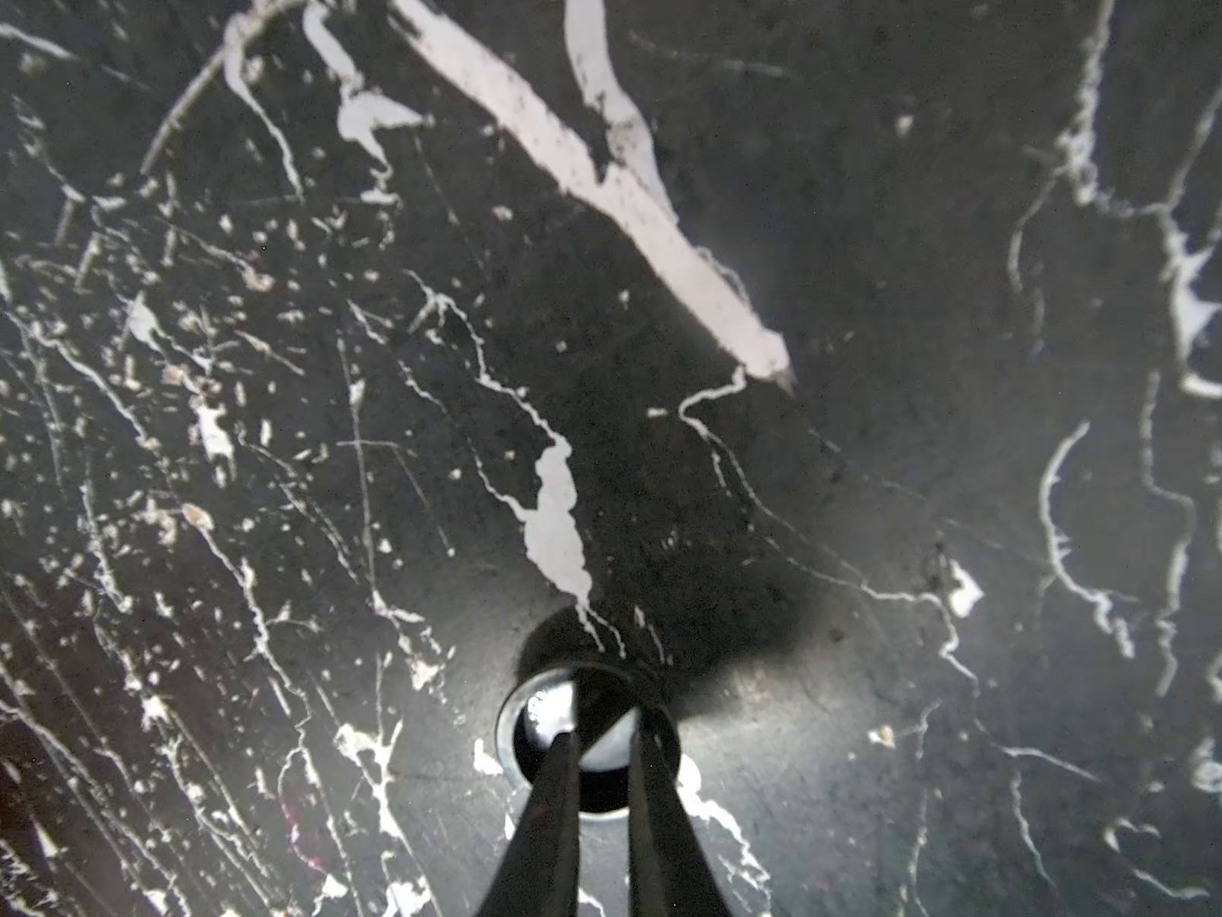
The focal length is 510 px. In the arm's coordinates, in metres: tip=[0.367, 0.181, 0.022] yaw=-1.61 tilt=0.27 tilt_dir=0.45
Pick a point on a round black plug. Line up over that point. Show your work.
Round black plug: pixel (529, 715)
Going straight down, the gripper lands at: (614, 729)
Gap right in the image ≈ -0.018 m
Gap up in the image ≈ 0.000 m
Image right, in the arm's axes = (cos(yaw), sin(yaw)) = (cos(-1.61), sin(-1.61)) = (-0.039, -0.999)
Image up, in the arm's axes = (-sin(yaw), cos(yaw)) = (0.999, -0.039)
Move = gap right * image right + gap up * image up = -0.018 * (-0.039, -0.999) + 0.000 * (0.999, -0.039) = (0.001, 0.018) m
New position = tip + move = (0.367, 0.181) + (0.001, 0.018) = (0.368, 0.199) m
Distance to move = sqrt(0.001^2 + 0.018^2) = 0.018 m
Already lined up (within 0.02 m)? 0.018 < 0.02, so yes
